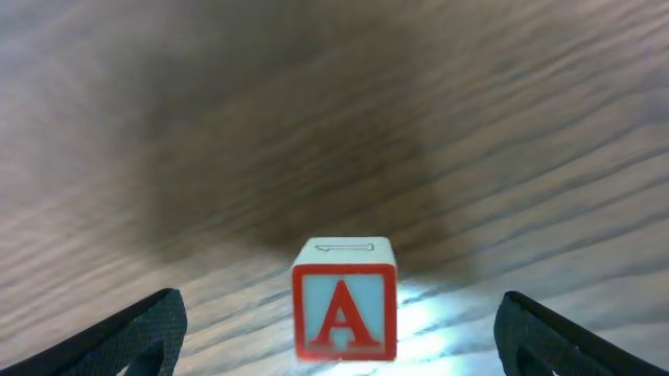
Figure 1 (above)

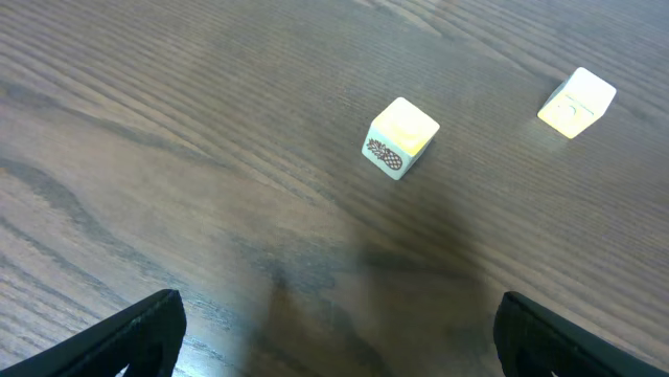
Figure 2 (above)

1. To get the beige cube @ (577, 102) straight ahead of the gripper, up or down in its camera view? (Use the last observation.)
For the fingers to point right at the beige cube @ (577, 102), the wrist-cam view says move up.
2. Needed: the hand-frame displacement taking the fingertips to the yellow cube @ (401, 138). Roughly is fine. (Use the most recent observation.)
For the tool tip to get to the yellow cube @ (401, 138), move it 3 cm to the right, 2 cm up and 10 cm forward.
